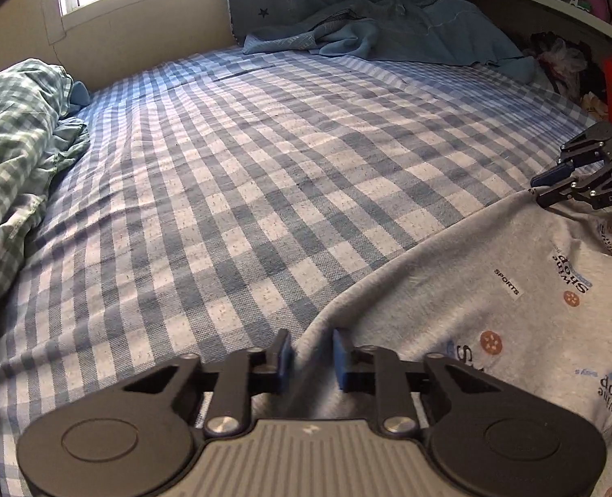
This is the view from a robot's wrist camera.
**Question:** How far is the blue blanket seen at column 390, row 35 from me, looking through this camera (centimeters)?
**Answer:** about 68.8 cm

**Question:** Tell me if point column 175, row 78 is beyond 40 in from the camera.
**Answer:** no

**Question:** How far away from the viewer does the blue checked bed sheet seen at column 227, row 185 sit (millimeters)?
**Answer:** about 262 mm

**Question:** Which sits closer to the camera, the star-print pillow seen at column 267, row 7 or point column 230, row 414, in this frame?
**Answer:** point column 230, row 414

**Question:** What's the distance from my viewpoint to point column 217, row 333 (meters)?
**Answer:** about 0.169 m

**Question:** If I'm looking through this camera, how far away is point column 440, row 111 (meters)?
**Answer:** about 0.389 m

